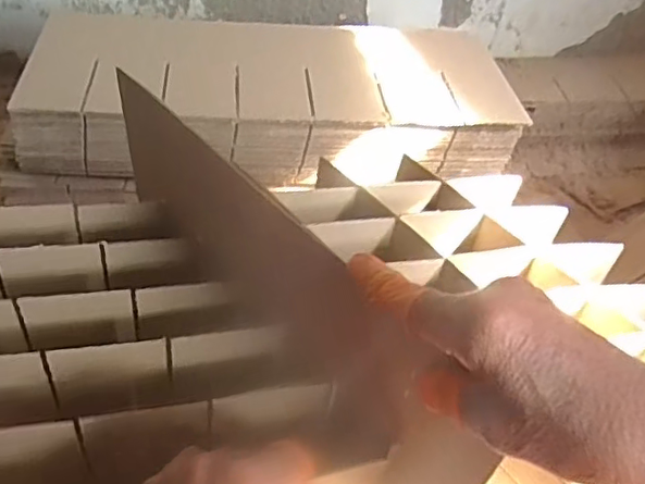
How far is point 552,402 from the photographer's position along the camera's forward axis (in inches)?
9.34

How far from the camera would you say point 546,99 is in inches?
37.02

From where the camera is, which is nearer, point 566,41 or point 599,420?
point 599,420

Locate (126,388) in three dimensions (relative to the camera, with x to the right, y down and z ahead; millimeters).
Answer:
(-134, 100, 424)

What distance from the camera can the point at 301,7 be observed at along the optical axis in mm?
925

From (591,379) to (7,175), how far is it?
2.061 ft

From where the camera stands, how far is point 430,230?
552 millimetres

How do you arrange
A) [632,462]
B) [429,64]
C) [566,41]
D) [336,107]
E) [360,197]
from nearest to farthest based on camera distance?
1. [632,462]
2. [360,197]
3. [336,107]
4. [429,64]
5. [566,41]

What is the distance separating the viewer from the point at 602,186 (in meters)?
0.912

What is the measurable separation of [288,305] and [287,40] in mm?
428

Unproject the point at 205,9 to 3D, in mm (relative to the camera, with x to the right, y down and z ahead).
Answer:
(-172, -340, 911)

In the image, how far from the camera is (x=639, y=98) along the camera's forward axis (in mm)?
956

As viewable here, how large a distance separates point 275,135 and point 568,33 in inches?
22.74

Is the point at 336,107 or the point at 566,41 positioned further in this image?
the point at 566,41

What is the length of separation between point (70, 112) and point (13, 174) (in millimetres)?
128

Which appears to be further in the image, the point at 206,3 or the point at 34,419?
the point at 206,3

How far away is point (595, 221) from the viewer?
0.880 meters

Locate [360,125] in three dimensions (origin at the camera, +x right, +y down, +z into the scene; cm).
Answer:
(3.7, -11.6, 63.9)

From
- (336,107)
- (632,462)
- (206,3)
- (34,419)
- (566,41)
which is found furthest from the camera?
(566,41)

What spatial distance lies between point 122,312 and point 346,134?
1.034 feet

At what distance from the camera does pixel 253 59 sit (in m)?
0.698

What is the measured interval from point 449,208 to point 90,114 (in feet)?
1.159

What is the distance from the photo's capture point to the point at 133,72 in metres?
0.649
